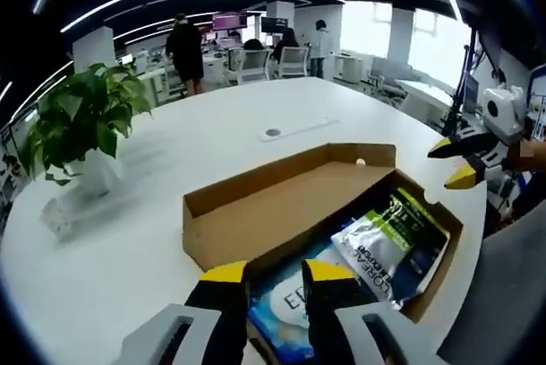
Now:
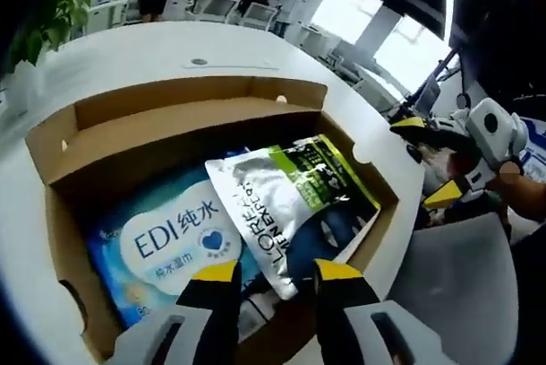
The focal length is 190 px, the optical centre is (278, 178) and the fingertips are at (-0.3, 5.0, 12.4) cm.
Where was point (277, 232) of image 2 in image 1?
[384, 273]
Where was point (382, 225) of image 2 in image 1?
[452, 249]
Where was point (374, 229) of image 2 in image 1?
[447, 253]
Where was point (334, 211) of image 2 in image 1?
[417, 248]
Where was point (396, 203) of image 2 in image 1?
[460, 228]
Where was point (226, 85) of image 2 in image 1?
[307, 156]
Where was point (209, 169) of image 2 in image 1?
[334, 242]
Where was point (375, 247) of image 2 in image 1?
[447, 267]
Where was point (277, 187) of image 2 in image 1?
[380, 243]
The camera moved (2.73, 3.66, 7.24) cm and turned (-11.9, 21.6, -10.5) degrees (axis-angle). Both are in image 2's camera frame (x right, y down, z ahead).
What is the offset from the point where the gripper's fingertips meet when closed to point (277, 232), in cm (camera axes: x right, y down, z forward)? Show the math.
Match in image 1: (384, 273)
Lens distortion: too large to triangulate
Depth by eye ≈ 13.6 cm
Right of the camera = (x − centre x) × depth / focal length = (277 − 278) × 13.6 / 190 = -0.1 cm
Down from the camera = (y − centre y) × depth / focal length = (232 − 178) × 13.6 / 190 = 3.9 cm
From the fingertips = (right, down, depth) − fingertips = (-0.1, 3.9, 13.6) − (-0.3, 5.0, 12.4) = (0.2, -1.1, 1.2) cm
Between the fingers? maybe
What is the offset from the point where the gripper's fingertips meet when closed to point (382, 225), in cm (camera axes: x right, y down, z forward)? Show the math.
Match in image 1: (452, 249)
Lens distortion: too large to triangulate
Depth by eye ≈ 17.2 cm
Right of the camera ≈ 10.9 cm
Down from the camera ≈ 4.9 cm
From the fingertips = (right, down, depth) − fingertips = (10.9, 4.9, 17.2) − (-0.3, 5.0, 12.4) = (11.2, -0.1, 4.8) cm
Between the fingers? no
